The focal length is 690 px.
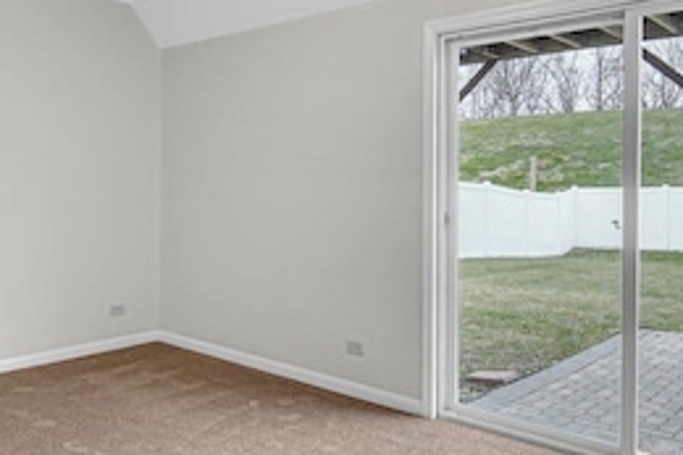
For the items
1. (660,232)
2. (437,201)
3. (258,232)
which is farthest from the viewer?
(258,232)

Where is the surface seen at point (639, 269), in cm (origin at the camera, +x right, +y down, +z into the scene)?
(127, 17, 322)

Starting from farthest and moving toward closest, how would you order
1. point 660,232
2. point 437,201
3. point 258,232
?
point 258,232 > point 437,201 > point 660,232

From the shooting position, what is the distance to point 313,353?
4.24m

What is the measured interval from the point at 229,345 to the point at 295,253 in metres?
0.87

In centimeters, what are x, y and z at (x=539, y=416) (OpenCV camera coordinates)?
(93, 91, 358)

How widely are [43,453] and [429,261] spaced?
2.10 m

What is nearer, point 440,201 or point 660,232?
point 660,232

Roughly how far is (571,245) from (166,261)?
287 centimetres

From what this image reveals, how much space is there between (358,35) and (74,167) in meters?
2.09

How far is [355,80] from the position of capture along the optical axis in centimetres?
396

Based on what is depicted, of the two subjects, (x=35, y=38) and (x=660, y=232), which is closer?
(x=660, y=232)

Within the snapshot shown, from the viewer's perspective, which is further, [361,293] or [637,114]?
[361,293]

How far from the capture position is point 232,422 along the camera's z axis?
3.52 m

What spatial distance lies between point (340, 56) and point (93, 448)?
2.47 metres

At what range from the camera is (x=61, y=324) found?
4.44 m

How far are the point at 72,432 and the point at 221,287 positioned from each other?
162 centimetres

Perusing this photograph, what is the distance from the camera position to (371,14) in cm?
386

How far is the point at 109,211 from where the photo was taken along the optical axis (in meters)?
4.70

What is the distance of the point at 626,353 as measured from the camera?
3.25 m

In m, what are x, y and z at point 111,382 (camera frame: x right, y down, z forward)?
(-1.40, 0.92, 4.04)

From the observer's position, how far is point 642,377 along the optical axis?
3.23m

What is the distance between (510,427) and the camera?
140 inches
